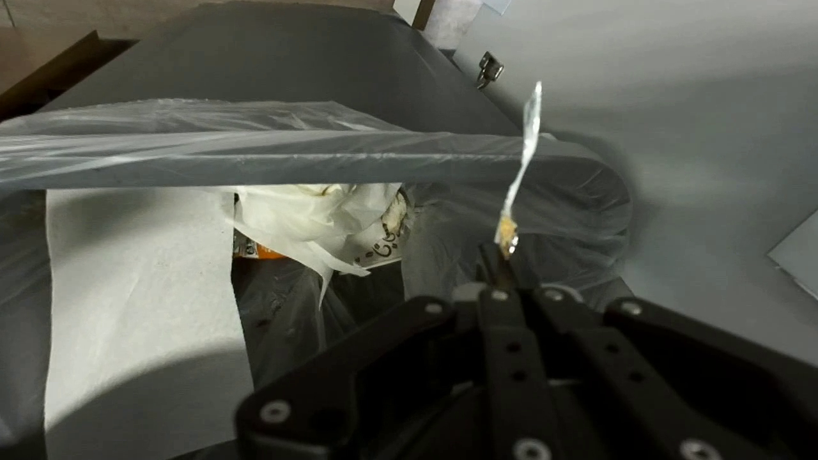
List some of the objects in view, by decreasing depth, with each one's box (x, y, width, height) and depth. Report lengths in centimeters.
crumpled white tissue: [228, 183, 173, 115]; 40.8 cm
white paper sheet: [45, 188, 207, 272]; 39.9 cm
gray trash bin: [0, 3, 631, 456]; 32.1 cm
clear plastic bag: [0, 100, 631, 345]; 28.9 cm

